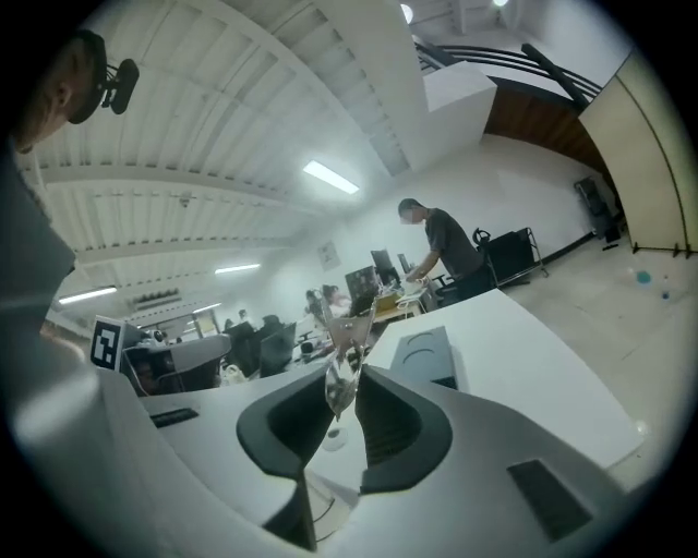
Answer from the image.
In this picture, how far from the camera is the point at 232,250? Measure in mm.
I'd say 3646 mm.
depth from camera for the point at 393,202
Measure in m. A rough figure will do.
It's roughly 3.71 m from the lens.
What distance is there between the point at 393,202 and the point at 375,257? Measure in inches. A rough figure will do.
That's roughly 103 in.
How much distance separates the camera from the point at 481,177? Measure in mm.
2726 mm.
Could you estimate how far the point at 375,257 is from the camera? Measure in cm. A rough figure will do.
Approximately 184 cm.
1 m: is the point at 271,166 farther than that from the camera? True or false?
true
